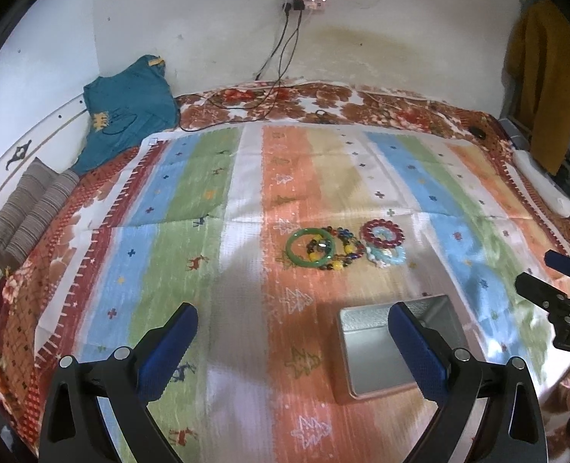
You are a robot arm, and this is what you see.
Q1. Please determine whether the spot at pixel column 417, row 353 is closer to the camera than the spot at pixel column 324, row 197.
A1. Yes

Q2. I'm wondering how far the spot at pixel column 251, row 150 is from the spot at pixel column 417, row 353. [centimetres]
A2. 55.4 cm

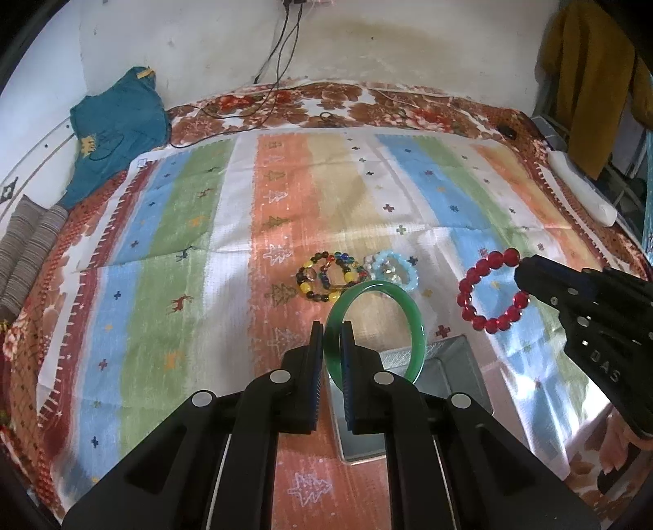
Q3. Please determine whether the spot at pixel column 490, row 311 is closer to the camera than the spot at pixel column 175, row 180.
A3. Yes

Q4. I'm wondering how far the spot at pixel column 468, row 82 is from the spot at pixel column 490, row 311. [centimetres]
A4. 104.5 cm

